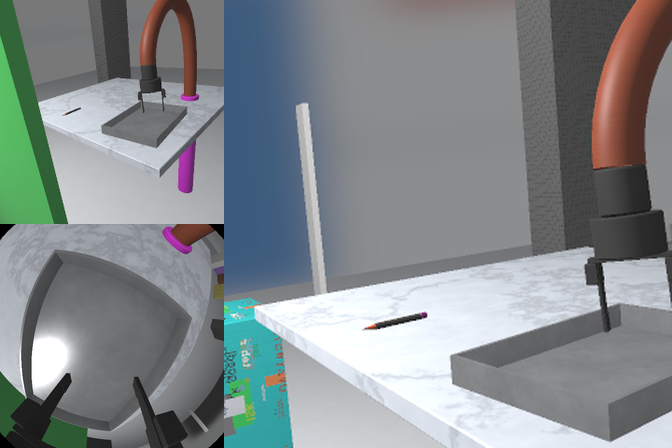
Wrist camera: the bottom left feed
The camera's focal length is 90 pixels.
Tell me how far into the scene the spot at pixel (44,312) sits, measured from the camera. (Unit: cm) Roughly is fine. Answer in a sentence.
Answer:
The spot at pixel (44,312) sits 11 centimetres from the camera.
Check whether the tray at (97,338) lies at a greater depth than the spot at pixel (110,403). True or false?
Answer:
false
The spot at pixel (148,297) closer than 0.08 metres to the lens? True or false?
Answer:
false
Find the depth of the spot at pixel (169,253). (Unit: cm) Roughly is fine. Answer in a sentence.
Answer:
The distance between the lens and the spot at pixel (169,253) is 11 centimetres.
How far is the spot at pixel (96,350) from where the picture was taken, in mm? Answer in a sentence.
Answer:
Looking through the camera, the spot at pixel (96,350) is about 133 millimetres away.
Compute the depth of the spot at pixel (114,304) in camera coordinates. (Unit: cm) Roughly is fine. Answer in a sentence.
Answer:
The distance from the camera to the spot at pixel (114,304) is 12 centimetres.
